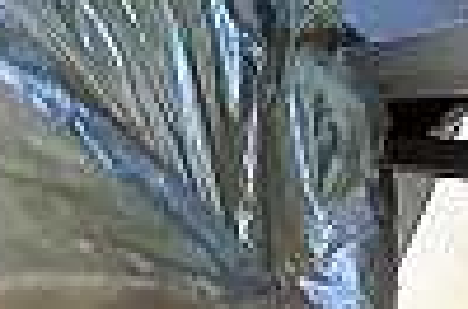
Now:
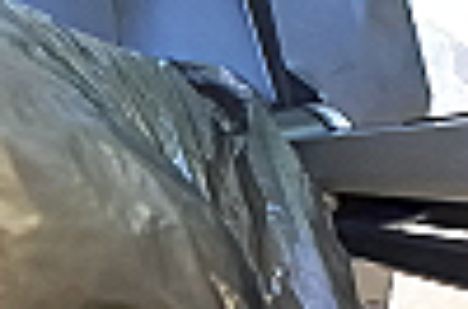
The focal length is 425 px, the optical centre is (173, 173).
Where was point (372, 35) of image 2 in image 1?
[431, 7]
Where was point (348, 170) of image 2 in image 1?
[418, 64]
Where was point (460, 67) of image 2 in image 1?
out of view
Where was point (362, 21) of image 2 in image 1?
out of view
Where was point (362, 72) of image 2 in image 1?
hidden
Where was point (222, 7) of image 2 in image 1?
out of view
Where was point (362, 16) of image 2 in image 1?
out of view
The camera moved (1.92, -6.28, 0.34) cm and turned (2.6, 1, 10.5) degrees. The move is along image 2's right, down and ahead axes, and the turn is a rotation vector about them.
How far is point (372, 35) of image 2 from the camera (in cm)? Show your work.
Same point in image 1: (431, 7)
Lens distortion: small
Without the rotation = (431, 7) rotated by (-2.6, -1, -10.5) degrees = (385, -12)
Disparity in y = -12 - 35 = -47 px
Pixels from centre = -12 - 173 = -185 px
Depth = (focal length × move down - pixels from centre × move ahead) / disparity = (425 × (-6.28) - (-185) × 0.34) / (-47) = (-2669 - (-62.9)) / (-47) = -2606.1 / (-47) = 55.4 cm
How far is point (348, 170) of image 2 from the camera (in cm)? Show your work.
Same point in image 1: (418, 64)
Lens distortion: small
Without the rotation = (418, 64) rotated by (-2.6, -1, -10.5) degrees = (384, 44)
Disparity in y = 44 - 170 = -126 px
Pixels from centre = 44 - 173 = -129 px
Depth = (focal length × move down - pixels from centre × move ahead) / disparity = (425 × (-6.28) - (-129) × 0.34) / (-126) = (-2669 - (-43.86)) / (-126) = -2625.14 / (-126) = 20.8 cm
